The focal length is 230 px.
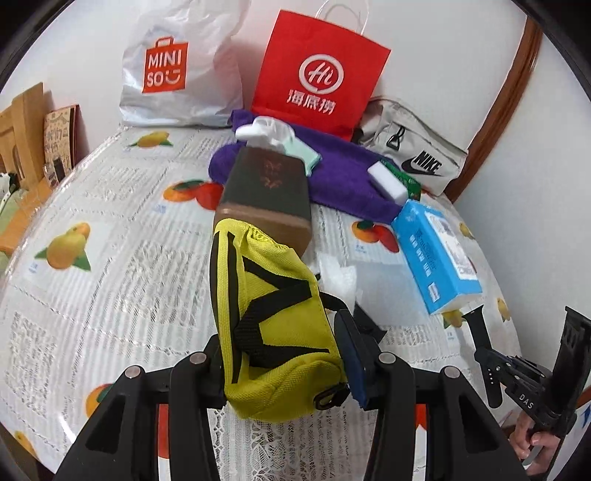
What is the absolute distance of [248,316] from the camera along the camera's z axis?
0.319 ft

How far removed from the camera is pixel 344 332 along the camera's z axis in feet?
0.321

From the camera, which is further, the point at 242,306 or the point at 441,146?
the point at 441,146

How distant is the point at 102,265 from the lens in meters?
0.156

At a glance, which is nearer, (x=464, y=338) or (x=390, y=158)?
(x=464, y=338)

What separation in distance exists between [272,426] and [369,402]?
108 mm

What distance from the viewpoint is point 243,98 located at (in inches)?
15.60

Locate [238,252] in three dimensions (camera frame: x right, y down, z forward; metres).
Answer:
(-0.027, -0.002, 0.113)

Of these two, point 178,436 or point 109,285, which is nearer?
point 178,436

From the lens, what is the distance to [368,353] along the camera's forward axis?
0.079 meters

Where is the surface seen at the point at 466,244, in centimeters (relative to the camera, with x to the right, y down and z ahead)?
(42.0, -3.0, 42.8)

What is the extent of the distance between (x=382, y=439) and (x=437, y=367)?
230 millimetres

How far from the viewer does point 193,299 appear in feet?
0.569

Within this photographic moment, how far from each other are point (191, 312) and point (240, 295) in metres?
0.090

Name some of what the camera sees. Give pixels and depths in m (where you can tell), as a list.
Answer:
- white sponge block (388, 181): 0.347 m
- red paper shopping bag (318, 70): 0.321 m
- white Miniso plastic bag (174, 70)
- purple towel (344, 174): 0.389 m
- fruit-print lace cover (111, 259)

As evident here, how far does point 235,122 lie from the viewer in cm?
34.3

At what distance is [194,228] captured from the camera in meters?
0.218

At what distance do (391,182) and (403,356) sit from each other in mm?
274
